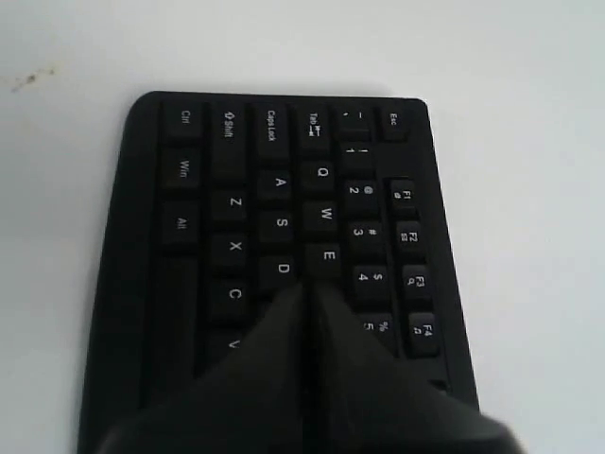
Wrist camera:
the surface at 331,84 distance from lens = 9.6 inches
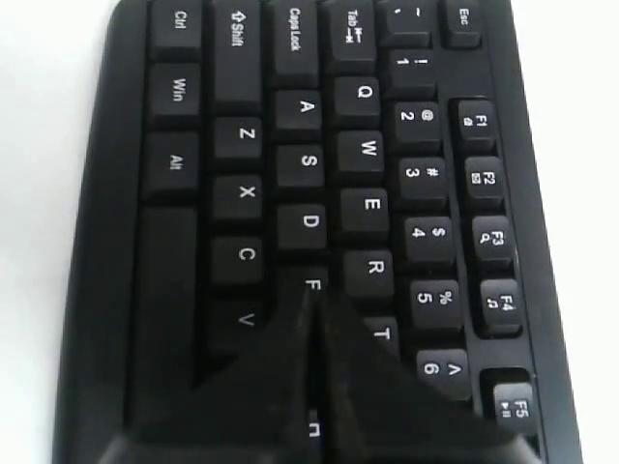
the surface at 219,39 distance from lens = 6.1 inches
